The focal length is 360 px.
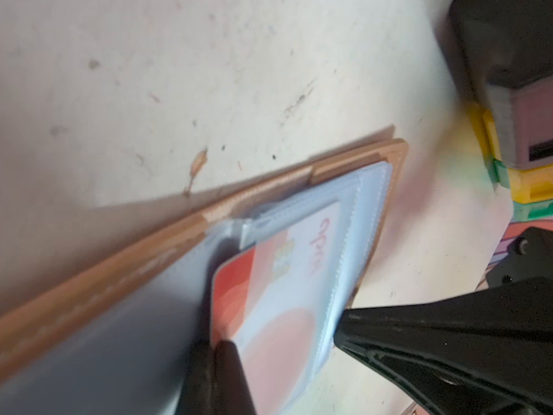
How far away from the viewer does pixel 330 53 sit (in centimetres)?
9.2

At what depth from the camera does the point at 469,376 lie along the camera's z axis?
0.499 feet

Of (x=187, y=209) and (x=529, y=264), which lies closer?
(x=187, y=209)

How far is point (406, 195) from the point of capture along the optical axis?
0.201 meters

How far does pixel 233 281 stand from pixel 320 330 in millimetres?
81

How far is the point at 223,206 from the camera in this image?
86 millimetres

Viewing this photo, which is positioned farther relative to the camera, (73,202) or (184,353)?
(184,353)

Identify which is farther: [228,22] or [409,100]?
[409,100]

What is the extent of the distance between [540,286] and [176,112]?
0.156m

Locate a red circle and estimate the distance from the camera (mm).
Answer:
[282, 353], 137 mm

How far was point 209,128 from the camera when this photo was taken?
2.83 inches

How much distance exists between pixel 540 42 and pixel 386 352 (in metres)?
0.115

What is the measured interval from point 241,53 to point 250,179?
0.101 feet

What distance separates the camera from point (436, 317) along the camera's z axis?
158mm

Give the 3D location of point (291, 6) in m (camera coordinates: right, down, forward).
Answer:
(0.003, -0.040, 0.074)

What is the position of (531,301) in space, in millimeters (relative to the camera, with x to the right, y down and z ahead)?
(91, 31, 157)

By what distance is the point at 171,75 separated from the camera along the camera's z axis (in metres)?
0.059

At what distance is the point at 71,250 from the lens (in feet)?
0.198
